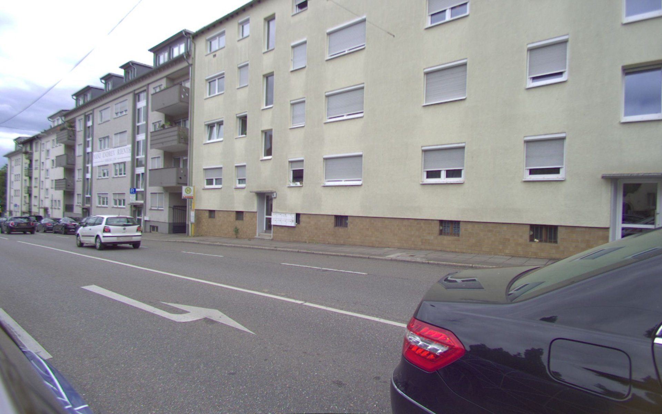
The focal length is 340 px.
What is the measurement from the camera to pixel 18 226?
26.6 metres

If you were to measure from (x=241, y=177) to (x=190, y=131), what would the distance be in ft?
21.7

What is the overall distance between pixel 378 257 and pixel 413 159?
161 inches

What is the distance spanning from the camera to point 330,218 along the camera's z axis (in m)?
16.0

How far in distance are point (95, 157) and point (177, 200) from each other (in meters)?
16.3

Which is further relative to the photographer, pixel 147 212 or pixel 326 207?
pixel 147 212

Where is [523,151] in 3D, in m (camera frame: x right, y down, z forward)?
(6.33, -1.68, 11.04)

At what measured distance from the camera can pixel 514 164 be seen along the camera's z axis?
36.7 ft

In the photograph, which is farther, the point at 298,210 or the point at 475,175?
the point at 298,210

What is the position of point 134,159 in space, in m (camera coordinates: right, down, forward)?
(-16.64, -3.87, 29.91)

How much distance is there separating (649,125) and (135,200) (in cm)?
2829

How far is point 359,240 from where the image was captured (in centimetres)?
1495

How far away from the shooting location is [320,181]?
16.3 meters

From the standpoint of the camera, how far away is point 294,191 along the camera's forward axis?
1738cm

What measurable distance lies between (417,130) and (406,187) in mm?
2188

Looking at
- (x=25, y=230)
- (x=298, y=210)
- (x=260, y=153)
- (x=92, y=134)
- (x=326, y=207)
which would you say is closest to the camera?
(x=326, y=207)

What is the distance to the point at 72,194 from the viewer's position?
138ft

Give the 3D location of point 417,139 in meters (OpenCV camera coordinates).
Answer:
(3.54, -2.50, 13.29)

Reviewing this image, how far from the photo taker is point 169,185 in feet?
77.8

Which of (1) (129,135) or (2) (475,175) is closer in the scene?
(2) (475,175)

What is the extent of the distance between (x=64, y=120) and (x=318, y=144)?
1778 inches

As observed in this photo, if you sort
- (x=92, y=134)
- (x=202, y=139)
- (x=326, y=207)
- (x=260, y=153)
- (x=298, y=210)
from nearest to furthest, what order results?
(x=326, y=207)
(x=298, y=210)
(x=260, y=153)
(x=202, y=139)
(x=92, y=134)

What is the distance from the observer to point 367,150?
48.3 ft
